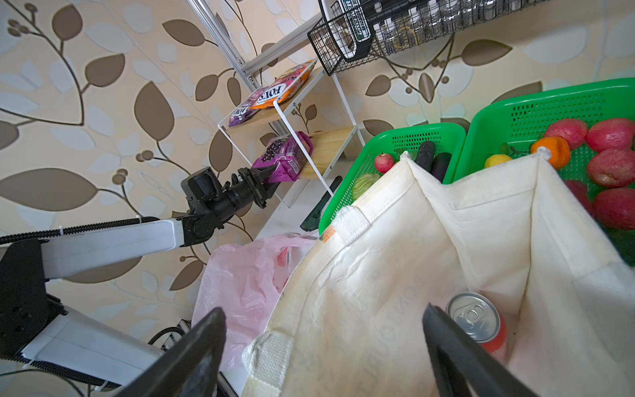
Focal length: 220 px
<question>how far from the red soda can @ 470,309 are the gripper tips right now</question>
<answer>The separation between the fingertips and the red soda can @ 470,309 measures 26.5 centimetres.</answer>
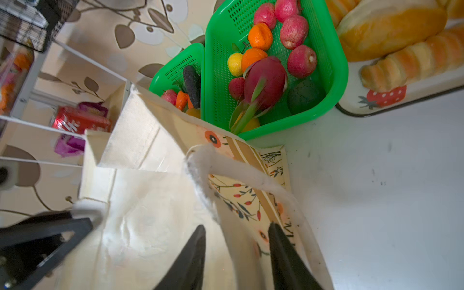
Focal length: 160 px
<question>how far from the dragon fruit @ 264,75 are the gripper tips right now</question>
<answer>The separation between the fingertips and the dragon fruit @ 264,75 measures 26.8 centimetres.</answer>
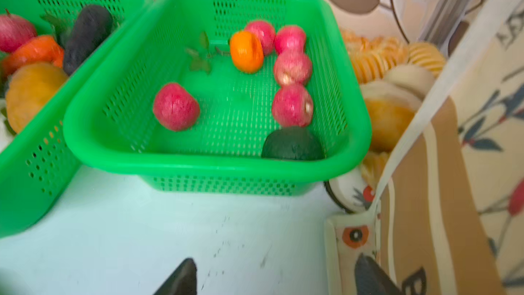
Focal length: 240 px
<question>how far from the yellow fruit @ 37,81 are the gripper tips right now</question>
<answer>The separation between the fingertips and the yellow fruit @ 37,81 measures 30.1 centimetres.</answer>
